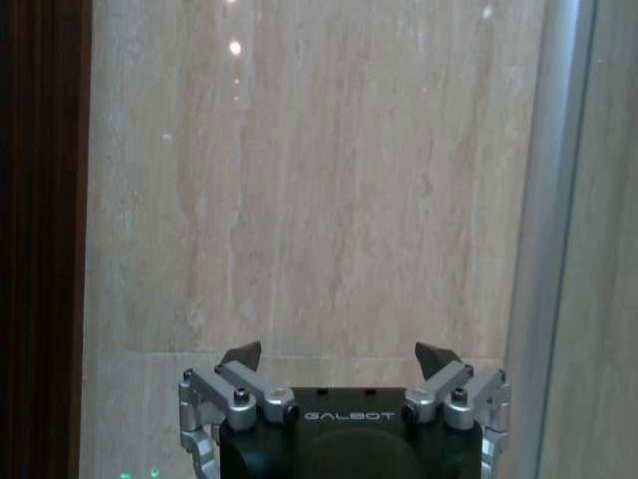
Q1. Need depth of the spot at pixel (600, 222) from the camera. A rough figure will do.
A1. 46 cm.

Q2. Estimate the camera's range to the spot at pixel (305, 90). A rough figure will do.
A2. 35 cm.

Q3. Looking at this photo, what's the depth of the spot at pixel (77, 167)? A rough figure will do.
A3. 28 cm.

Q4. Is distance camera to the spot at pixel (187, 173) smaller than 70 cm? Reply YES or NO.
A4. YES.

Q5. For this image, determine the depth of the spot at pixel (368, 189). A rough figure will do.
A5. 38 cm.

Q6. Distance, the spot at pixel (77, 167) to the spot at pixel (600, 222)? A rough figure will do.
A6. 64 cm.

